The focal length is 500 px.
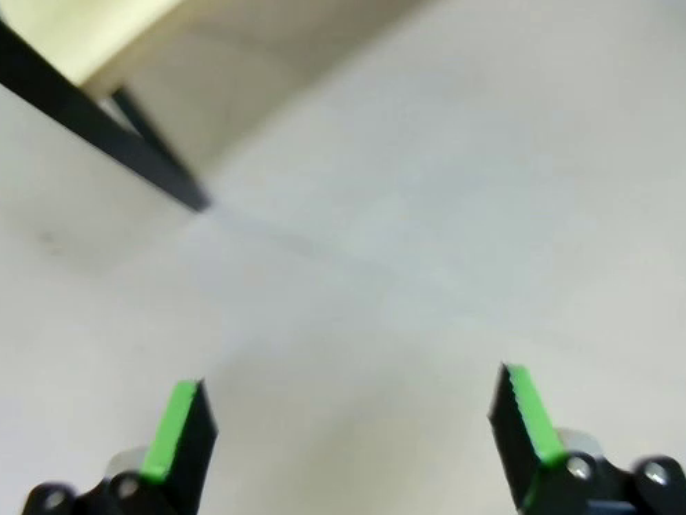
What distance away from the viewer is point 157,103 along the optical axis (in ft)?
0.912

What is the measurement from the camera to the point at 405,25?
29.2cm

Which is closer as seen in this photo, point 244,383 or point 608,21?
point 244,383

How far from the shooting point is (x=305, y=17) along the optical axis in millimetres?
288

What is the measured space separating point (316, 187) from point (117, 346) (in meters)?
0.149

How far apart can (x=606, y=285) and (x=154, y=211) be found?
284 mm

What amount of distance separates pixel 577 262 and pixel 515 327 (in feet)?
0.193

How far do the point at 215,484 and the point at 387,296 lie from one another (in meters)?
0.150

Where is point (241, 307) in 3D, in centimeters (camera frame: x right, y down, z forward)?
(-5.7, 2.8, 27.5)

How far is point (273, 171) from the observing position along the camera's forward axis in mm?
281

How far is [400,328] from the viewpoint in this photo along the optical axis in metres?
0.280

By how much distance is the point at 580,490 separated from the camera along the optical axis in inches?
3.26

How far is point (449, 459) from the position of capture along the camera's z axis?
0.277 m

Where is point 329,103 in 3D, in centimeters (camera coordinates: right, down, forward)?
(-0.8, -9.1, 28.6)

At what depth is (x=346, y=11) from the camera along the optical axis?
0.290m

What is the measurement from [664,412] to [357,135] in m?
0.283

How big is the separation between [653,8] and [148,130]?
1.263ft

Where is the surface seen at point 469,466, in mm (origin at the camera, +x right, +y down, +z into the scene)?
(77, 126, 277)

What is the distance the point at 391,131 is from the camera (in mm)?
287
